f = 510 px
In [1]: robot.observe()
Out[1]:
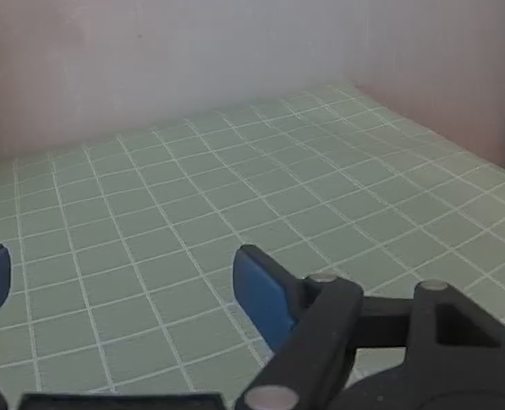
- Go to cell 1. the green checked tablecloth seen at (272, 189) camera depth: 40 cm
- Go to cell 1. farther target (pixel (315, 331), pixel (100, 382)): Pixel (100, 382)
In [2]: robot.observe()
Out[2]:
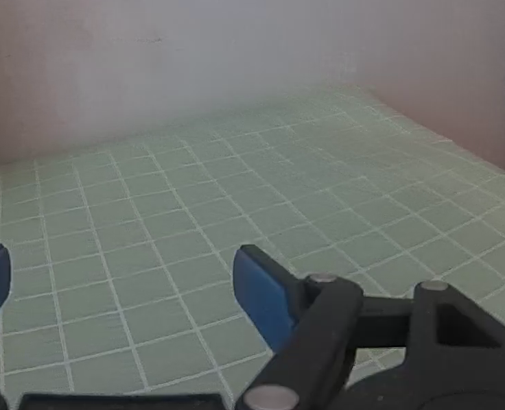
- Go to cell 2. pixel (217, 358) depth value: 26 cm
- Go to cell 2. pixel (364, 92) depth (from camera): 62 cm
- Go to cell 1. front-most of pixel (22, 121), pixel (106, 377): Pixel (106, 377)
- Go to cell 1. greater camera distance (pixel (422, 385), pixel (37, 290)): Pixel (37, 290)
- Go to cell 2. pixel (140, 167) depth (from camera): 46 cm
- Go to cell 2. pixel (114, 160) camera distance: 47 cm
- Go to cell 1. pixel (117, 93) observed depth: 52 cm
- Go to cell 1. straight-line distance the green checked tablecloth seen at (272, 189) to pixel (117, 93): 23 cm
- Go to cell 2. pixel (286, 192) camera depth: 41 cm
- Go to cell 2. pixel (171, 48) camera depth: 52 cm
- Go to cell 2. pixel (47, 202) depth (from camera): 41 cm
